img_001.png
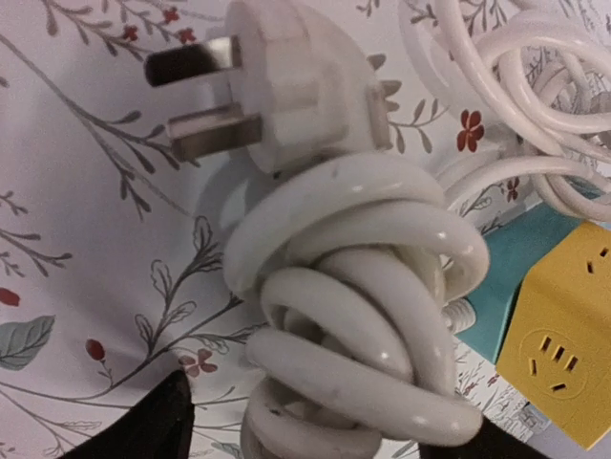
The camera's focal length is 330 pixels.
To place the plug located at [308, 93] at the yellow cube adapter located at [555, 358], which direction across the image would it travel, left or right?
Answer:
right
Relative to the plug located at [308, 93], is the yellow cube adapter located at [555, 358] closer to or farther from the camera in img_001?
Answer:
farther
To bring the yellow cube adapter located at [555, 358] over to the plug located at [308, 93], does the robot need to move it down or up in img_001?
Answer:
up
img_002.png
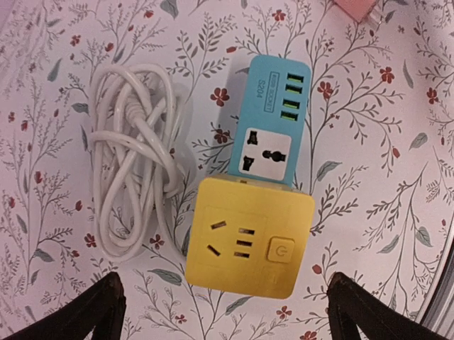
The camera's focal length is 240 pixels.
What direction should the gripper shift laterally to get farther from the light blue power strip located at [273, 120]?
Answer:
left
